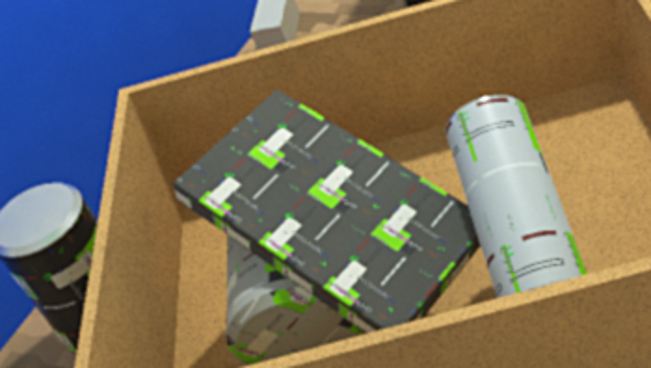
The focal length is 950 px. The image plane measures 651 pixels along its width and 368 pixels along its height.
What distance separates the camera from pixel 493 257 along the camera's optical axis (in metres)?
0.54

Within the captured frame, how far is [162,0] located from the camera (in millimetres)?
1250

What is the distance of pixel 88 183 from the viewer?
3.894 ft

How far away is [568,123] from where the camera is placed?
749mm

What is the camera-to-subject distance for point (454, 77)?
75.9 centimetres

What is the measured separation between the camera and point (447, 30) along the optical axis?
2.388 feet

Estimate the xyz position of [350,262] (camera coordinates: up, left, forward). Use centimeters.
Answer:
(-4.7, -1.6, 58.0)

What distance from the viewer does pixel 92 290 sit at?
601mm

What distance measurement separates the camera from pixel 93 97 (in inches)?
46.14

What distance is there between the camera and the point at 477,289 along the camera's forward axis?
66.2 centimetres
